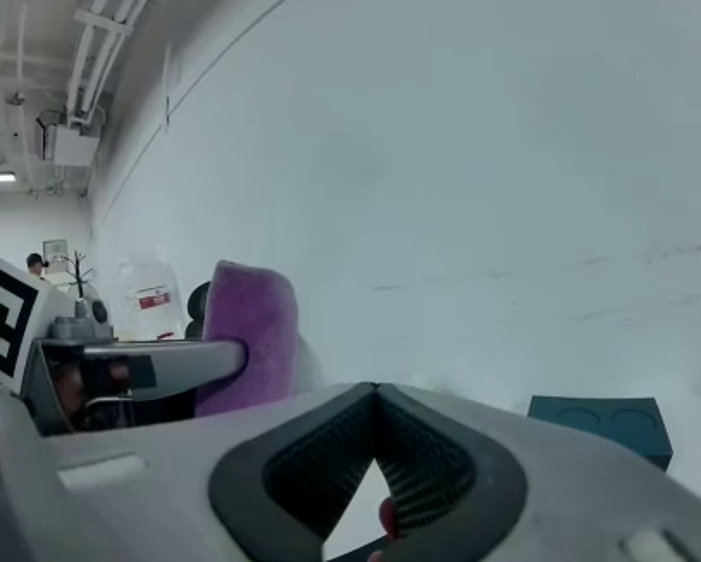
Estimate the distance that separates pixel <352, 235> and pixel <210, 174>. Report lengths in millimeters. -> About 778 mm.
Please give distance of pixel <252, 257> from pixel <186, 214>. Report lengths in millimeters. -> Roughly 600 mm in a straight line.
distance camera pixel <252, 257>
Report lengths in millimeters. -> Looks like 914 mm.
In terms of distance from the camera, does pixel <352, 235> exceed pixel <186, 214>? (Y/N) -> N
